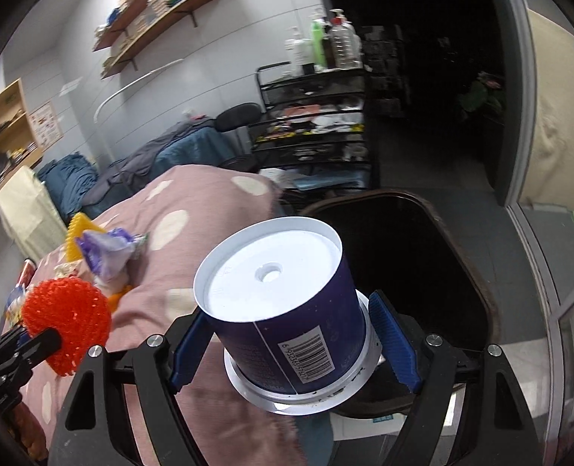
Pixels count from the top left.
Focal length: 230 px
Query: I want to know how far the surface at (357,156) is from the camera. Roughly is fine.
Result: 565 mm
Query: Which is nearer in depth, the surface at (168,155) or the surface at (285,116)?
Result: the surface at (285,116)
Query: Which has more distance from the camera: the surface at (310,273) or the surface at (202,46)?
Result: the surface at (202,46)
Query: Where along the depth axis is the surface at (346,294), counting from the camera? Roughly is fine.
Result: 81 mm
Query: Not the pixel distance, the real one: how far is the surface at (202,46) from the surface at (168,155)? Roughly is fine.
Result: 755 mm
